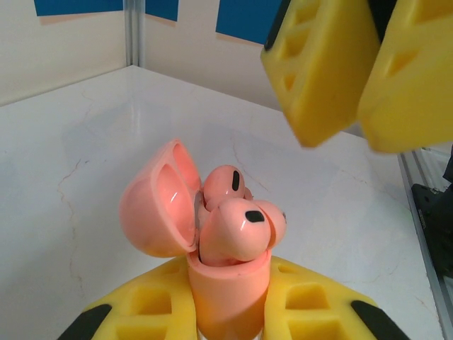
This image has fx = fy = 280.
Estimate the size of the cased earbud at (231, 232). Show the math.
Actual span ≈ 1.7 cm
Opposite edges: (200, 232), (271, 232)
Apparent span = 271 − 200 = 71 px
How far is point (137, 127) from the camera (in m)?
0.51
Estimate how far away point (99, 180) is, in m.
0.38
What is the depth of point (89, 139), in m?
0.45
